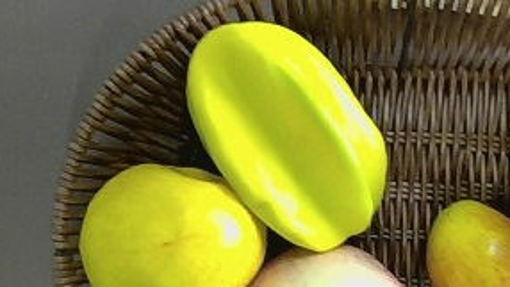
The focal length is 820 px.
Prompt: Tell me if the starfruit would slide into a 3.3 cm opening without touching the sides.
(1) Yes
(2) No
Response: 2

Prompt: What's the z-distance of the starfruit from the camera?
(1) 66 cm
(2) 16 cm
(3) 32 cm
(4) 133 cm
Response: 3

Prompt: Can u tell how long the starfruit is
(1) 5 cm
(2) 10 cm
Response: 2

